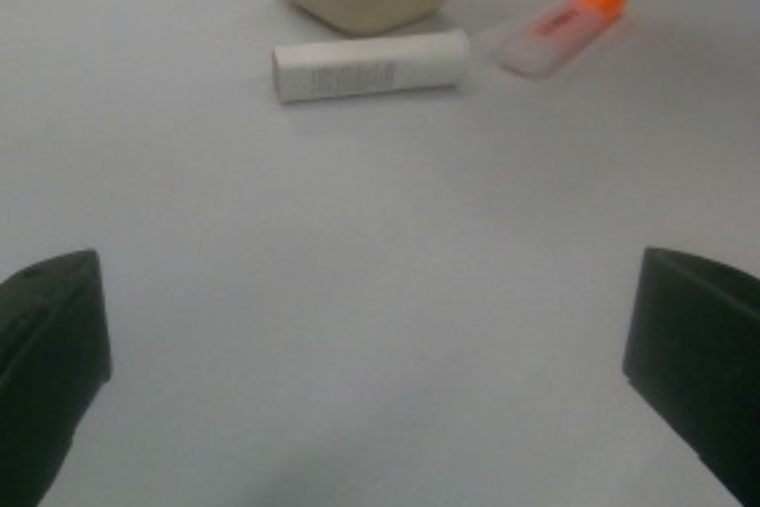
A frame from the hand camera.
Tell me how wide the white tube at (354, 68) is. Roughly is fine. 2 centimetres
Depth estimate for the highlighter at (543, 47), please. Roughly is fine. 29 centimetres
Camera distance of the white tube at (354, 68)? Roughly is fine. 26 centimetres
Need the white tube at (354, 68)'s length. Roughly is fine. 9 centimetres
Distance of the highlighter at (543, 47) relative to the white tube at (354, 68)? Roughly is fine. 10 centimetres
